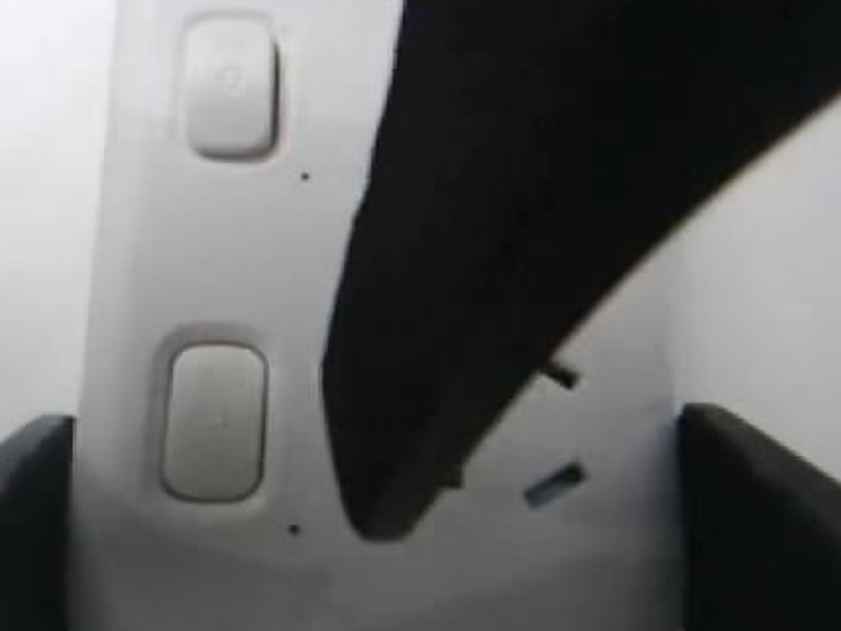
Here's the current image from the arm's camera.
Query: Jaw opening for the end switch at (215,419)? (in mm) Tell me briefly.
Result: The width across the end switch at (215,419) works out to 11 millimeters.
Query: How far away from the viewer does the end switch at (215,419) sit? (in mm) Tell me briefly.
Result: From where the picture was taken, the end switch at (215,419) is about 106 millimeters away.
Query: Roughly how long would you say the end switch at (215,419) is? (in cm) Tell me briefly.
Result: The maximum extent of the end switch at (215,419) is roughly 1.7 centimeters.
